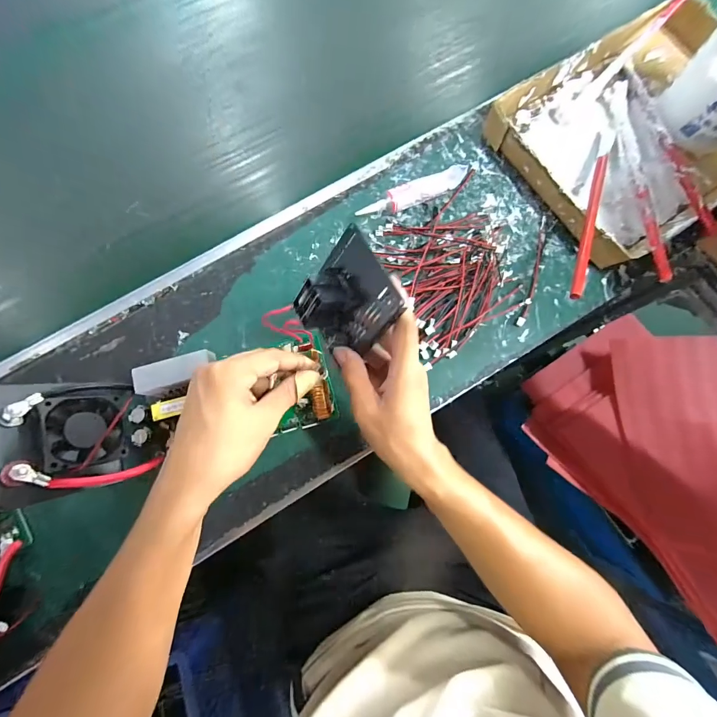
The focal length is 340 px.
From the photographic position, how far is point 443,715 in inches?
10.70

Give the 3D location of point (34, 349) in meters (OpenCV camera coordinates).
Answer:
(-0.356, -0.010, 0.379)

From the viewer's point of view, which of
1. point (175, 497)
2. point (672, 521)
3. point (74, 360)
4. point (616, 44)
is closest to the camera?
point (175, 497)

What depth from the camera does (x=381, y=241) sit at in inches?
15.67

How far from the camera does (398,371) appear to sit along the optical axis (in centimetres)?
26.9

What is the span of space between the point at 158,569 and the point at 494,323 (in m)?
0.363

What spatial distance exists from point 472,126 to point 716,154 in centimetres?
32.1

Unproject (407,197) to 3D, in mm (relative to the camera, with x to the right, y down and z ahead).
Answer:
(56, -182, 390)

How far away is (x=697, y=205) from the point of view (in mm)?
373

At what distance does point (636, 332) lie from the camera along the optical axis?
848 millimetres

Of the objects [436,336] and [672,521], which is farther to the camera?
[672,521]

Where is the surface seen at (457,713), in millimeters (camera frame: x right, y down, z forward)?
(79, 282, 274)

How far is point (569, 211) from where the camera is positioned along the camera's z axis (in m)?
0.386

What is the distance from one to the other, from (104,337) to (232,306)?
0.147 m

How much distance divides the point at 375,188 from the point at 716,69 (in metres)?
0.373

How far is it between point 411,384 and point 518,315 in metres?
0.183

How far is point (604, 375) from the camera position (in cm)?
82.1

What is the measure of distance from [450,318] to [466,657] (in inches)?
13.21

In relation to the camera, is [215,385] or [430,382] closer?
[215,385]

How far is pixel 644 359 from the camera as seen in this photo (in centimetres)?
83.6

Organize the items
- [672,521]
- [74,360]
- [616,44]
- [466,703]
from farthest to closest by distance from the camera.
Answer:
[672,521]
[616,44]
[74,360]
[466,703]

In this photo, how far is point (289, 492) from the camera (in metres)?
0.346

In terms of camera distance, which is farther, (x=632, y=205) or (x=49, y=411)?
(x=632, y=205)
